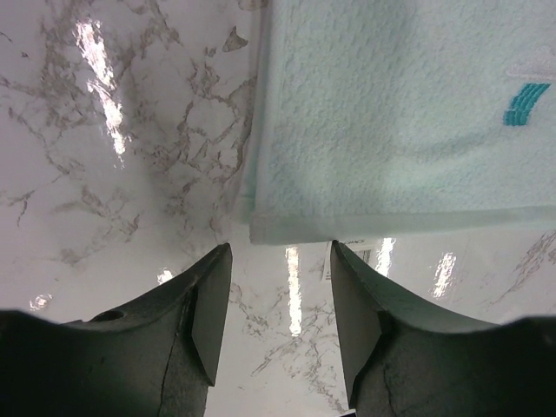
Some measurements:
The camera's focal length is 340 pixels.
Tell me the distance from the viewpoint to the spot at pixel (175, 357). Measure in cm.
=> The spot at pixel (175, 357) has a depth from the camera of 7.2 cm.
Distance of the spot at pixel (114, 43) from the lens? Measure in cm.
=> From the look of it, the spot at pixel (114, 43) is 10.7 cm from the camera.
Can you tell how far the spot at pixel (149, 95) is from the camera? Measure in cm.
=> The range from the camera to the spot at pixel (149, 95) is 11.8 cm.
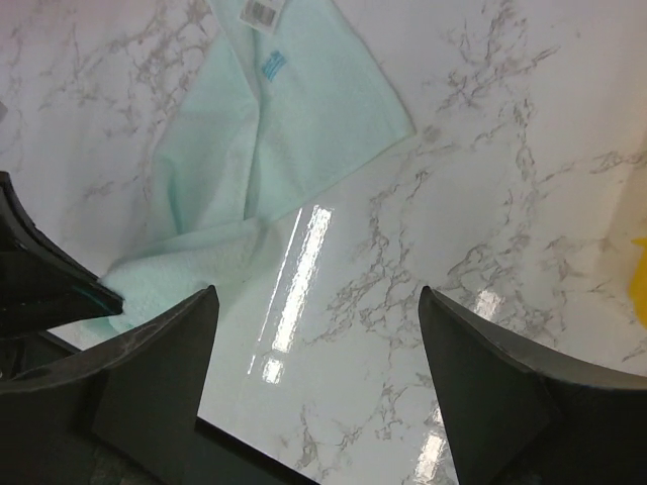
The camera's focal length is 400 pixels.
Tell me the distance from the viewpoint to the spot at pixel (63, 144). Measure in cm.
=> The spot at pixel (63, 144) has a depth from the camera of 39.1 cm.
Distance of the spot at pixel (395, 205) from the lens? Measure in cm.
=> From the look of it, the spot at pixel (395, 205) is 29.3 cm from the camera.
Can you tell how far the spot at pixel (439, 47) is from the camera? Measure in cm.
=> The range from the camera to the spot at pixel (439, 47) is 28.5 cm.
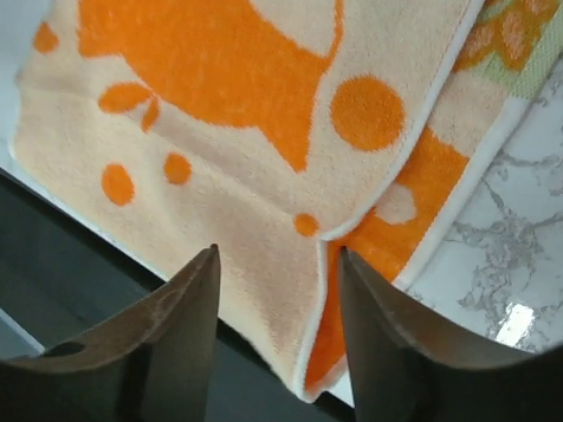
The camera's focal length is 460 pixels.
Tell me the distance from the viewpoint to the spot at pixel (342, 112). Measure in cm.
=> The spot at pixel (342, 112) has a depth from the camera of 19.6 cm.
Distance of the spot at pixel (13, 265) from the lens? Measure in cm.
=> From the look of it, the spot at pixel (13, 265) is 37.4 cm from the camera.
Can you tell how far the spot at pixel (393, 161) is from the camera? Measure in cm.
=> The range from the camera to the spot at pixel (393, 161) is 19.2 cm.
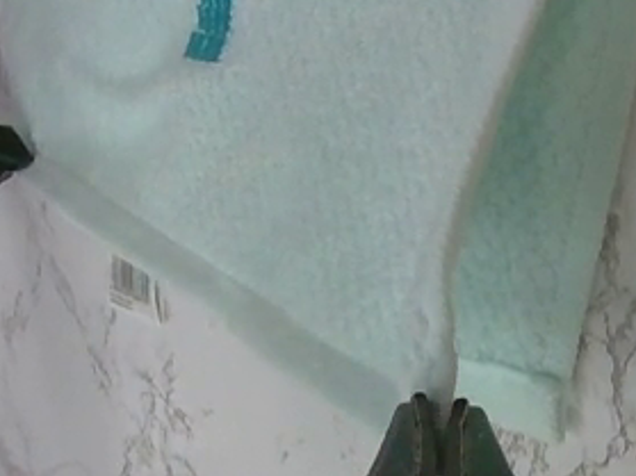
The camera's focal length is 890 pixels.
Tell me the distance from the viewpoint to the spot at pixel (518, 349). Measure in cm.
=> The spot at pixel (518, 349) has a depth from the camera of 17.6 cm.
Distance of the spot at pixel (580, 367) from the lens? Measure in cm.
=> From the look of it, the spot at pixel (580, 367) is 16.9 cm from the camera.
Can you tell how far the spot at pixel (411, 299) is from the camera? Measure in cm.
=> The range from the camera to the spot at pixel (411, 299) is 19.5 cm.
